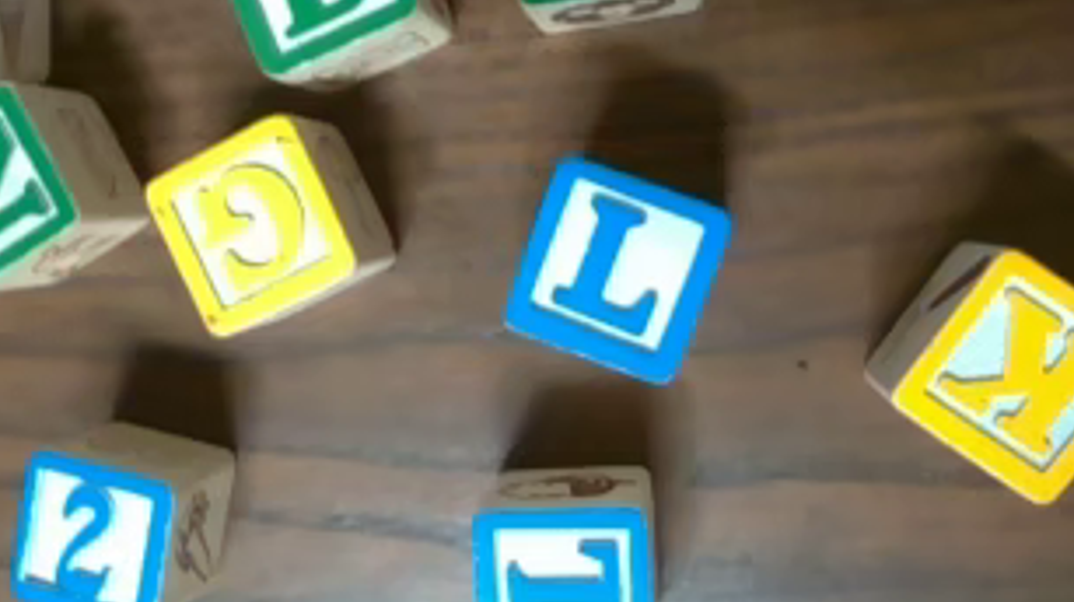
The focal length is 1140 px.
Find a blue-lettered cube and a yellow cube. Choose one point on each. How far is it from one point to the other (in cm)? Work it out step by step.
Blue-lettered cube: at (624, 246), depth ≈ 18.5 cm
Yellow cube: at (267, 211), depth ≈ 19.5 cm
Offset in the image plane ≈ 6.0 cm
Depth offset = 19.5 - 18.5 = 1.0 cm
Distance = √(offset in the image plane² + depth offset²) = √(6.0² + 1.0²) = 6.1 cm
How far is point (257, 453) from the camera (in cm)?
23.3
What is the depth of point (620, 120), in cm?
21.2
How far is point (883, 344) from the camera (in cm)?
20.3
